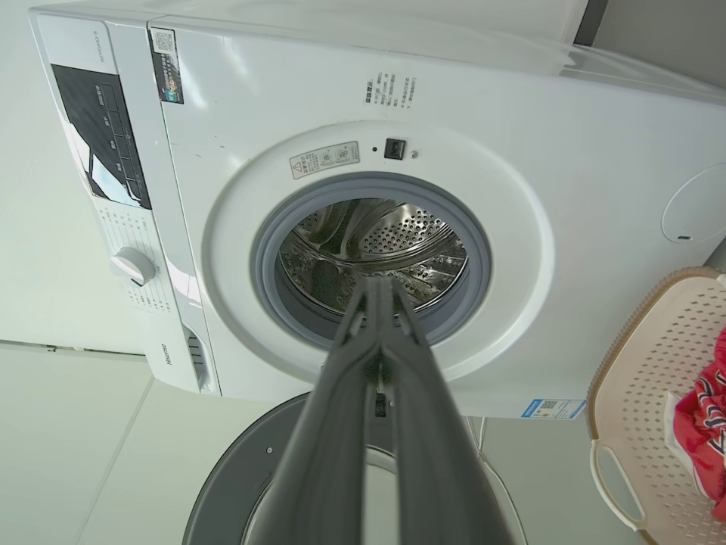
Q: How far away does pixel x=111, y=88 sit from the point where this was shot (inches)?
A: 15.1 in
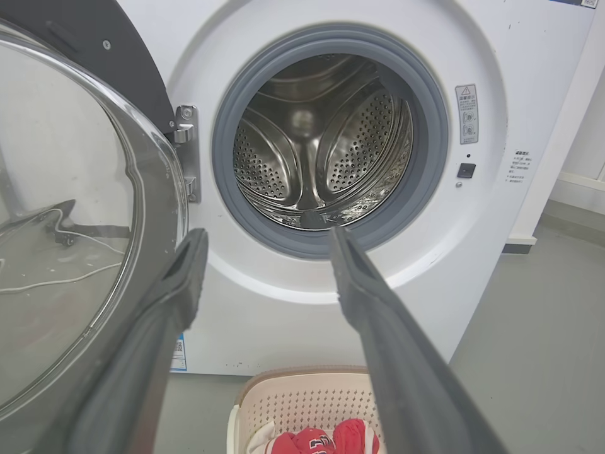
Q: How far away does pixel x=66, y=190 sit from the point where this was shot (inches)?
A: 9.5 in
